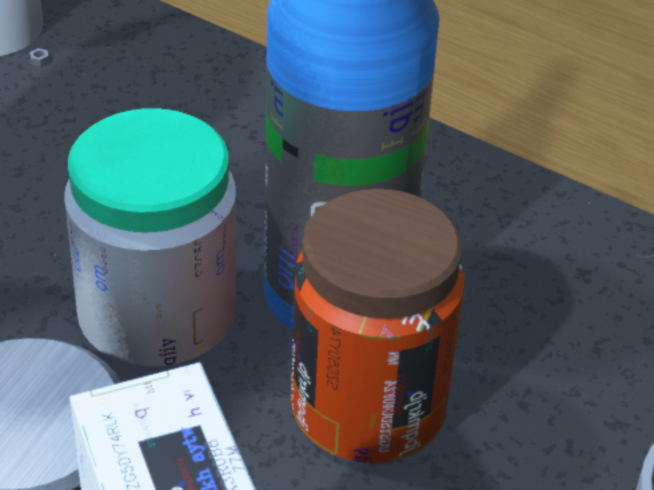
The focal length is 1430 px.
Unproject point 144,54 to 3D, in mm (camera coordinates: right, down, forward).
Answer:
(-103, -107, 798)

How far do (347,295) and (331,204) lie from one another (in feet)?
0.15

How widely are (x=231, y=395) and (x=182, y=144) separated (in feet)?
0.37

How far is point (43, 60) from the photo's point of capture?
0.78 m

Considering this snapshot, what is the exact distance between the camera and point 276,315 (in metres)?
0.65

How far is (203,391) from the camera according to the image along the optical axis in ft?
1.35

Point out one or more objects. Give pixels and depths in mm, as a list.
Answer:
- can (7,441): 550 mm
- jar (375,325): 536 mm

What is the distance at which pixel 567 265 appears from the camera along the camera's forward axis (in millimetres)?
685

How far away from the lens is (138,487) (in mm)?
386

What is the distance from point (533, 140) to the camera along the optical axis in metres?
2.09

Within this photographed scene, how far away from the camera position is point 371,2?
532 mm

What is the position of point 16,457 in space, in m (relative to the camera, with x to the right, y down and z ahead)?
(-0.119, 0.081, 0.545)

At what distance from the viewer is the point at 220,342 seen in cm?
64.0
